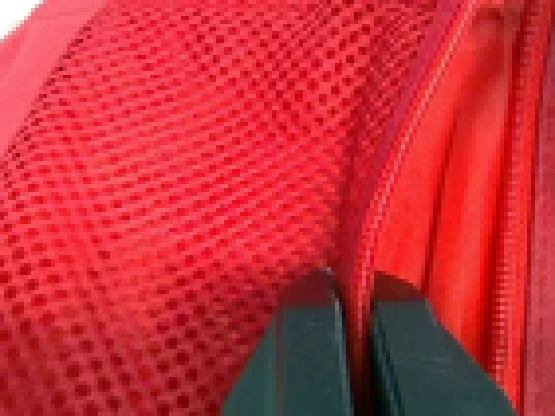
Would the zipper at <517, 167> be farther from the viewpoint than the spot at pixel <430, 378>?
Yes
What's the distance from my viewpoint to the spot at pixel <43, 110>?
12.3 cm
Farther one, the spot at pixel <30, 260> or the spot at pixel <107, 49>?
The spot at pixel <107, 49>
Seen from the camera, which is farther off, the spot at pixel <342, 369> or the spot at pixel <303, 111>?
The spot at pixel <303, 111>
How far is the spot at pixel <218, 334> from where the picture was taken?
9.4 cm
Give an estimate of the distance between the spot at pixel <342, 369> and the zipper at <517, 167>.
6.4 cm
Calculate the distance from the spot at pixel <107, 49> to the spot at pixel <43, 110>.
2.3 cm
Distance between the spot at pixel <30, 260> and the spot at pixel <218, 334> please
4.0 cm
